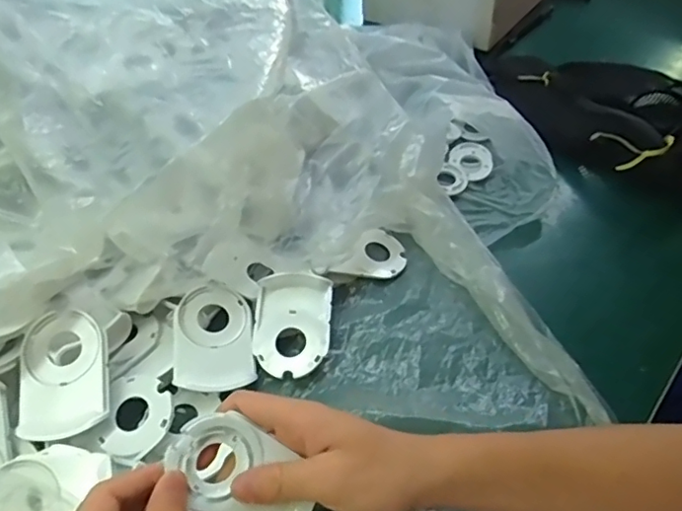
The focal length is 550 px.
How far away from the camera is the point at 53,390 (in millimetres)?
374

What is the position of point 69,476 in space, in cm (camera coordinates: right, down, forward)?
(-16.6, 13.6, 34.4)

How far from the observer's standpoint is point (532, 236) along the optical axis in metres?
0.521

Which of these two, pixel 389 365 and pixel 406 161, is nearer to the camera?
pixel 389 365

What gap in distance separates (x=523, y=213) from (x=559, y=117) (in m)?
0.144

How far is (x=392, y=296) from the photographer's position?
18.46 inches

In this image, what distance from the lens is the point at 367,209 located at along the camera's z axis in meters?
0.453

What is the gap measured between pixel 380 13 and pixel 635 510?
27.01 inches

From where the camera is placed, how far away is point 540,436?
33.1 cm

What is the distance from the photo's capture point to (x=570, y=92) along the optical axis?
0.599 meters

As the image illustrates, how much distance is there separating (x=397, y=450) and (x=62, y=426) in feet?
0.716

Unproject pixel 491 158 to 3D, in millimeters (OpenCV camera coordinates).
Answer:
(158, -102, 574)

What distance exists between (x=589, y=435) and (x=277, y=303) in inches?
9.35

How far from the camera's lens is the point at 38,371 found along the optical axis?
0.379 meters

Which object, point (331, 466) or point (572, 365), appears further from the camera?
point (572, 365)

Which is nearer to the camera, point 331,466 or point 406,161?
point 331,466

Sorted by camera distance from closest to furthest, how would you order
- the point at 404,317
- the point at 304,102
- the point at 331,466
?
the point at 331,466 < the point at 404,317 < the point at 304,102

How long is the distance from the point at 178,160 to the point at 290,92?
0.614 feet

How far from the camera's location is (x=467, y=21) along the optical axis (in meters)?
0.707

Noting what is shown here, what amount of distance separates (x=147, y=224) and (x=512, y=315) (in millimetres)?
292

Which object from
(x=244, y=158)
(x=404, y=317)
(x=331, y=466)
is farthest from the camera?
(x=404, y=317)

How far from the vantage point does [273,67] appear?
419mm

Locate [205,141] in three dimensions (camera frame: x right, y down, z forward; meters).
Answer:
(-0.089, -0.075, 0.368)
